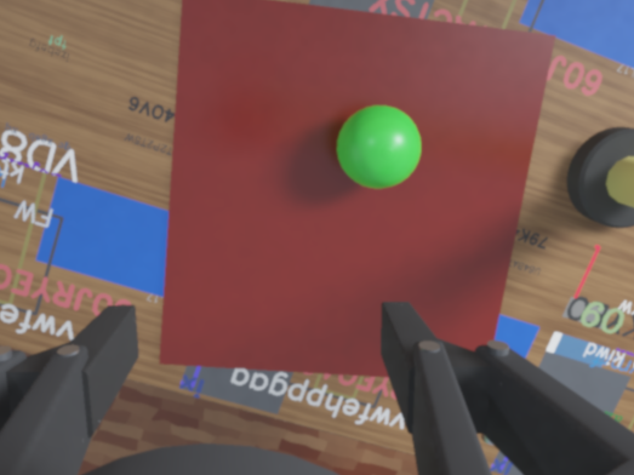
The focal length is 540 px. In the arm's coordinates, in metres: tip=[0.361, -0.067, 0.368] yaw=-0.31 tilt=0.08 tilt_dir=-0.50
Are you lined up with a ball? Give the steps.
Ball: pixel (378, 147)
Going straight down, the gripper lands at: (253, 162)
Error right in the image: about 0.094 m
Error up in the image: about 0.020 m
Image right, in the arm's axes = (cos(yaw), sin(yaw)) = (cos(-0.31), sin(-0.31)) = (0.952, -0.305)
Image up, in the arm's axes = (-sin(yaw), cos(yaw)) = (0.305, 0.952)
Move = error right * image right + error up * image up = 0.094 * (0.952, -0.305) + 0.020 * (0.305, 0.952) = (0.096, -0.010) m
Target = tip + move = (0.361, -0.067) + (0.096, -0.010) = (0.457, -0.077) m
Distance to move = sqrt(0.096^2 + (-0.010)^2) = 0.097 m
Lined up (within 0.02 m)? 0.097 >= 0.02, so no
